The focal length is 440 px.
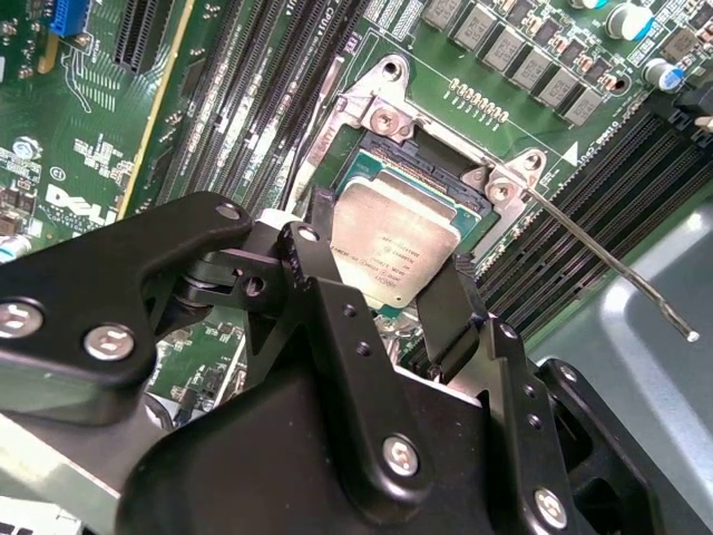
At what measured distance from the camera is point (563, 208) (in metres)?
0.156

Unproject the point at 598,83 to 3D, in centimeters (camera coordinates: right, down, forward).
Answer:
(7.3, -5.5, 13.2)

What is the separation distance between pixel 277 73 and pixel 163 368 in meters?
0.150

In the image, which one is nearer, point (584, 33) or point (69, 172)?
point (584, 33)

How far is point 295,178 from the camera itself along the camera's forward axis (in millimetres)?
151

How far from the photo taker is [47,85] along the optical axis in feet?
0.445

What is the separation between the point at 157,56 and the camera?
131 millimetres

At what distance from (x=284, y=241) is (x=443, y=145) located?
65 mm

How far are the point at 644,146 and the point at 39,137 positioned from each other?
0.199 metres

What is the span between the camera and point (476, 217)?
15.3 cm

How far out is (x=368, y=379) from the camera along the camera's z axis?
0.072 m

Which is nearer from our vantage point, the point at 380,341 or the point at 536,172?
the point at 380,341

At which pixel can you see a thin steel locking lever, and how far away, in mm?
(602, 251), 113 mm

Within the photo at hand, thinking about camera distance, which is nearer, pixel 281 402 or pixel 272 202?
pixel 281 402

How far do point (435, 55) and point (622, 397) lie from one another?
0.131 metres

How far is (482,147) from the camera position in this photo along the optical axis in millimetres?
144

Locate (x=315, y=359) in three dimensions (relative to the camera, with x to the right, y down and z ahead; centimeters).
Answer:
(-0.7, 1.7, 8.0)

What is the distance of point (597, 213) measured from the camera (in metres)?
0.156
